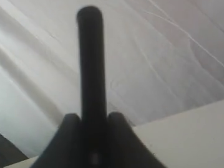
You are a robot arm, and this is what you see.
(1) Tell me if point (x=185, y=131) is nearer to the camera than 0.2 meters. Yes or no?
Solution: No
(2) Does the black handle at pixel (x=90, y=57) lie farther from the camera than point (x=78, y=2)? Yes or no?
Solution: No
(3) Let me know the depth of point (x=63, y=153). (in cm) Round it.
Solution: 9 centimeters
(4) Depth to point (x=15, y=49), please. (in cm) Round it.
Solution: 97 centimeters
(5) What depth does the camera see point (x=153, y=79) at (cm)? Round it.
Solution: 69 centimeters
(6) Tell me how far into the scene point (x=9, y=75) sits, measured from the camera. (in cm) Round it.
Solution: 120 centimeters
